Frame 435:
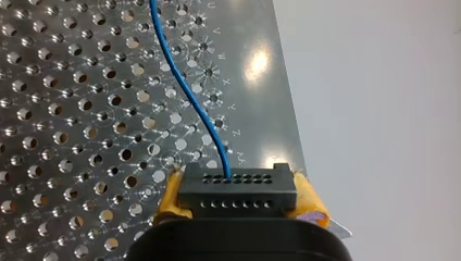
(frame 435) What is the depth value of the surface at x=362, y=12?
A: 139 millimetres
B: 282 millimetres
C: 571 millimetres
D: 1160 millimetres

B

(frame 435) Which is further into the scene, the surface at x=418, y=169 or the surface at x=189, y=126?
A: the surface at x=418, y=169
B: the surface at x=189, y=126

A

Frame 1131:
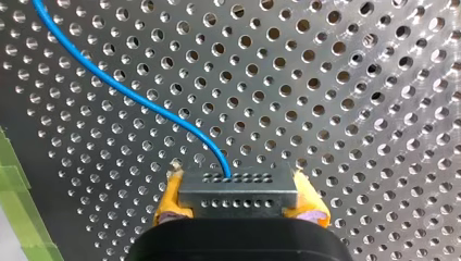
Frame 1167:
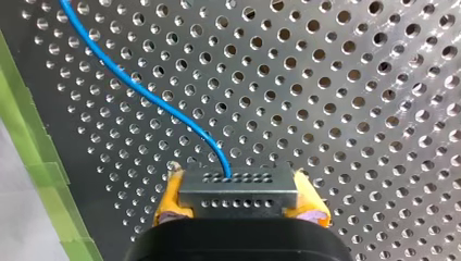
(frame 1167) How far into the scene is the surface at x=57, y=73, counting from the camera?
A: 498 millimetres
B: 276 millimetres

B

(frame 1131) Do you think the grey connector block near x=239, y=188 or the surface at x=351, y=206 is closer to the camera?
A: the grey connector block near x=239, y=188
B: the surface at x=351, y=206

A

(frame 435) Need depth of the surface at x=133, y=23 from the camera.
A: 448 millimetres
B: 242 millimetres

B

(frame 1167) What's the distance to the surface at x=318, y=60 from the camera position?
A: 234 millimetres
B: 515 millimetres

A

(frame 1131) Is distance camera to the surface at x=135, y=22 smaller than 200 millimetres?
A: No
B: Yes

A

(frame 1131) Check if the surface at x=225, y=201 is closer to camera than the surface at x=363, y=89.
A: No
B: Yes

B

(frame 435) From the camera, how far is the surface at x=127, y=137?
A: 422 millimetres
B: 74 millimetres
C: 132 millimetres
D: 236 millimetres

D

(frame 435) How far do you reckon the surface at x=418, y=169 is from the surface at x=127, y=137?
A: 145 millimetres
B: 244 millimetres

B

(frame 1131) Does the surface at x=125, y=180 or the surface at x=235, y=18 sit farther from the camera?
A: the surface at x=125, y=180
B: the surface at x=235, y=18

A

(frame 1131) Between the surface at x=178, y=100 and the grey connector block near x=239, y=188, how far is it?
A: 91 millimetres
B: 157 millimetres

B

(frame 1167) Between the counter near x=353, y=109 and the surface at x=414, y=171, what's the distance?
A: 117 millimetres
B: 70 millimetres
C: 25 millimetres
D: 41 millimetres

B

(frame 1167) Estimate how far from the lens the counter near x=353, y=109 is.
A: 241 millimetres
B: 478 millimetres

A

